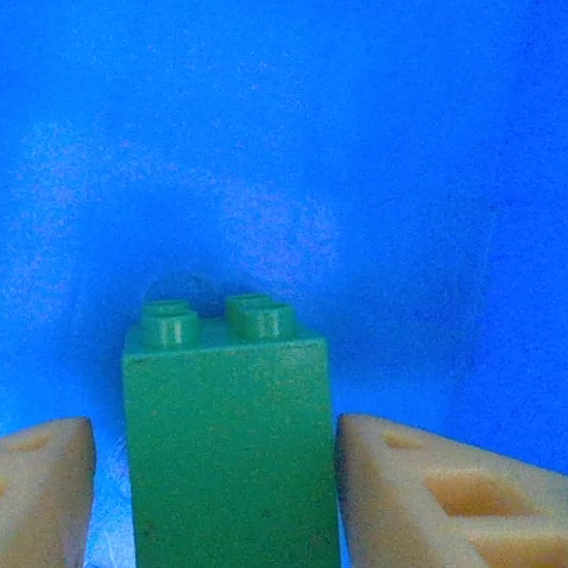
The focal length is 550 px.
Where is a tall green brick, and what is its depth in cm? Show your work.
Pixel: (228, 397)
Opposite edges: (129, 446), (332, 431)
Apparent size = sqrt((332 - 129)^2 + (446 - 431)^2) = 204 px
Physical size: about 3.2 cm
Distance = focal length * physical size / apparent size = 550 * 3.2 / 204 = 8.6 cm
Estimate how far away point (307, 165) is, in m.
0.116
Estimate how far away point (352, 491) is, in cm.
8.3
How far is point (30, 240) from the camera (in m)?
0.111
